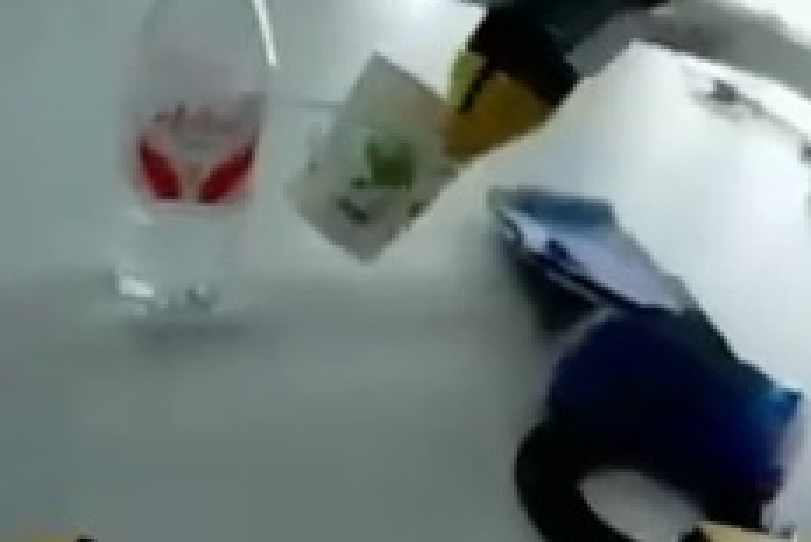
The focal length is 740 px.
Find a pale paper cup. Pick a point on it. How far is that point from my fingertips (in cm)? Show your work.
Where the fingertips would meet: at (350, 514), depth: about 12.4 cm
Pale paper cup: at (375, 173), depth: about 33.3 cm
Forward = object depth - fingertip depth = 33.3 - 12.4 = 20.9 cm
Right of the fingertips: about 0.7 cm
Down from the fingertips: about -7.5 cm
Straight-line distance = sqrt(forward^2 + right^2 + down^2) = sqrt(20.9^2 + 0.7^2 + (-7.5)^2) = 22.2 cm
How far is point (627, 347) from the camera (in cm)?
33.3
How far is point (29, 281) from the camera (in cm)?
32.3
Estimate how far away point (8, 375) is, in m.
0.267
